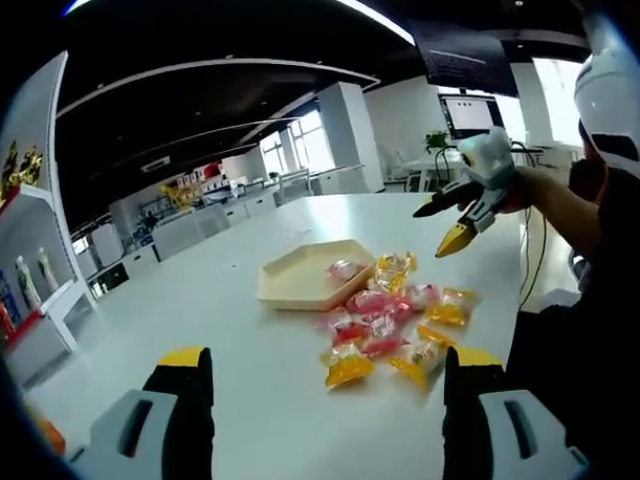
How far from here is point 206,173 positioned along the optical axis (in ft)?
18.73

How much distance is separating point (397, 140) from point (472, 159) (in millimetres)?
4735

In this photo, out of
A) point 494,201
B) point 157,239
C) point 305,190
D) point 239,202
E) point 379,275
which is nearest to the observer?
point 494,201

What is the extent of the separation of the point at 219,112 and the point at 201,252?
13.767 feet

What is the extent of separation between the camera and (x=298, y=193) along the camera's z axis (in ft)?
9.76

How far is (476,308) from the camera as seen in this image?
0.694 feet

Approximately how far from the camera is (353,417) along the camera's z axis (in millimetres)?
144

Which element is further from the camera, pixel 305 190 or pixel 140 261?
pixel 305 190

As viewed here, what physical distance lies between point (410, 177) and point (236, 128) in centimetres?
455.7

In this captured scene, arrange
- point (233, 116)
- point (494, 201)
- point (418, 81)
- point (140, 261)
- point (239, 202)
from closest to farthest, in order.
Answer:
point (494, 201)
point (140, 261)
point (239, 202)
point (418, 81)
point (233, 116)

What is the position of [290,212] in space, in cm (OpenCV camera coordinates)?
(-14.3, -13.4, 106.4)

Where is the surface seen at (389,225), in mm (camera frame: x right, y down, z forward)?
(178, -37, 550)

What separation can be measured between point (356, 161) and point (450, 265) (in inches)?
156.31

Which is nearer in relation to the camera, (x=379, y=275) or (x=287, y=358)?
(x=287, y=358)

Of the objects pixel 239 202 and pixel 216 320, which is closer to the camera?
pixel 216 320

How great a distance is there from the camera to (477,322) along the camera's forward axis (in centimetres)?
19.2

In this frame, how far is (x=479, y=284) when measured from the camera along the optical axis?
0.25 meters

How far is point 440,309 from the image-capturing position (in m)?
0.22

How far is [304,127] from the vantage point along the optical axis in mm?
5031

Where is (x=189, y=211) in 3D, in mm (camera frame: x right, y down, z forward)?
(-1330, -290, 1949)

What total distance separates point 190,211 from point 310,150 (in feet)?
12.66

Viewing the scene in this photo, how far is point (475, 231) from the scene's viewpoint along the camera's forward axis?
0.756ft

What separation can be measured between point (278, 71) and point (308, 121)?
2158 millimetres
